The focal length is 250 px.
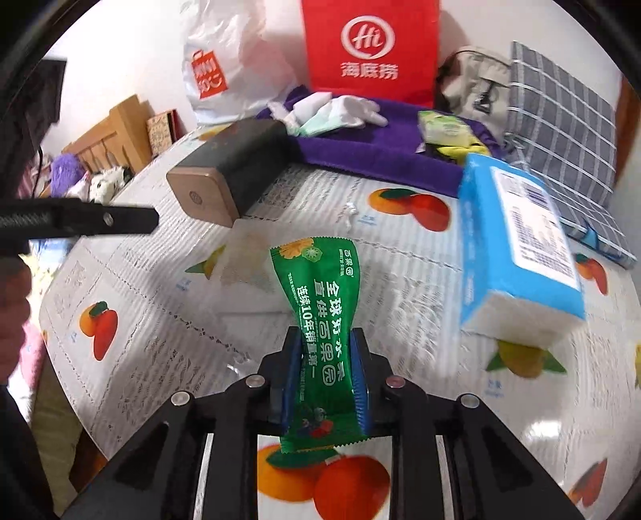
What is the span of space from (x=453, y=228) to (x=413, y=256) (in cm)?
5.8

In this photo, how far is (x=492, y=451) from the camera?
0.142ft

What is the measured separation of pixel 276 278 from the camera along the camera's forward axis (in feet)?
0.61

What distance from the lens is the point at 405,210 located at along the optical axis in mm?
222

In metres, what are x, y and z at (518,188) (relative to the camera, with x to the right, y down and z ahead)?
(0.160, -0.069, 0.150)

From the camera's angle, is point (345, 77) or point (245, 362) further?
point (345, 77)

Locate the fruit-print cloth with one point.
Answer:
(140, 280)

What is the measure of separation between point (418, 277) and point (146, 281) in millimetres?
241

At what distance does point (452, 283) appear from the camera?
173 mm

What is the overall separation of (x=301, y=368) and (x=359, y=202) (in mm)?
175

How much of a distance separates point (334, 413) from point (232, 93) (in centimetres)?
48.6

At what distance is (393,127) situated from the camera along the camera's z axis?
1.080 ft

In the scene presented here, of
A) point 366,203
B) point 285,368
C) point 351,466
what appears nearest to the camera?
point 285,368

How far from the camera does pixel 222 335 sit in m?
0.16

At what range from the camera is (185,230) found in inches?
9.02

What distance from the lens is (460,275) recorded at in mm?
177

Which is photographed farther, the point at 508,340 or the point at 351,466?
the point at 508,340

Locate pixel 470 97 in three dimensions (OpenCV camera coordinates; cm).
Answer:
(24.3, -29.3, 28.3)
